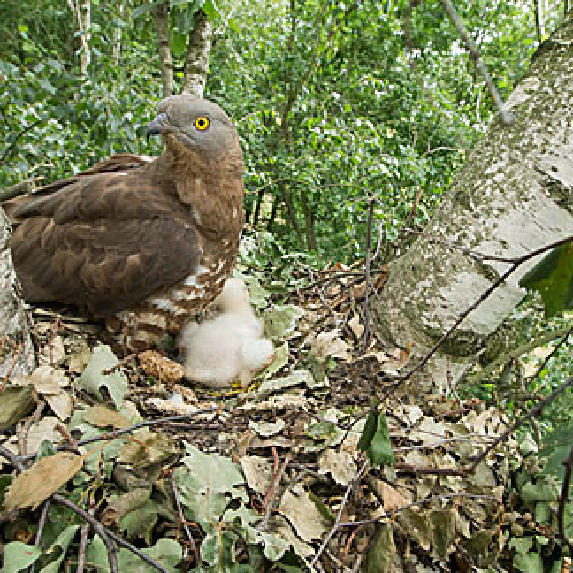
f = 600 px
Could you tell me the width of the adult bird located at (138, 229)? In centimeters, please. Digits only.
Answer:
22.9
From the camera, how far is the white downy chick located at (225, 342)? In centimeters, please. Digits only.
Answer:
74.2
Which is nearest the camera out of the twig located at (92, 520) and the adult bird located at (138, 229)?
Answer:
twig
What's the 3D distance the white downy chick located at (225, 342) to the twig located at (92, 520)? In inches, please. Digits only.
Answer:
14.1
